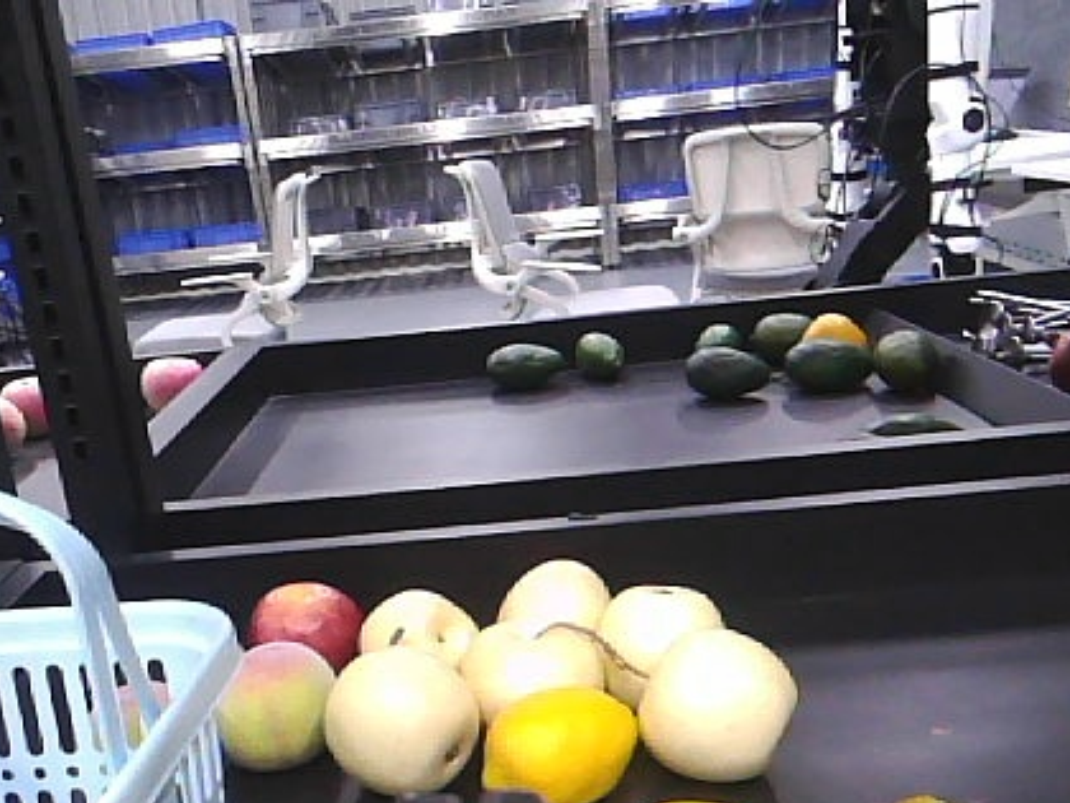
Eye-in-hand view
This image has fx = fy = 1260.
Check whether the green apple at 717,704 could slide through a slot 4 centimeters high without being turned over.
nope

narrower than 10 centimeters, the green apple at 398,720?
yep

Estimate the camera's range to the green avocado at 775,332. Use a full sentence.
The camera is separated from the green avocado at 775,332 by 153.7 centimeters.

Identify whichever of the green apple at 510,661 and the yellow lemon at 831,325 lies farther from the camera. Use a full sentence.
Of the green apple at 510,661 and the yellow lemon at 831,325, the one farther from the camera is the yellow lemon.

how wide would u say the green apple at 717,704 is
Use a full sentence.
The span of the green apple at 717,704 from edge to edge is 7.4 centimeters.

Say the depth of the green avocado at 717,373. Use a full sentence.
In camera coordinates, the green avocado at 717,373 has a depth of 142.0 centimeters.

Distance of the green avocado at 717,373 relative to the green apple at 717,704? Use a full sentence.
The Euclidean distance from the green apple at 717,704 to the green avocado at 717,373 measures 84.2 centimeters.

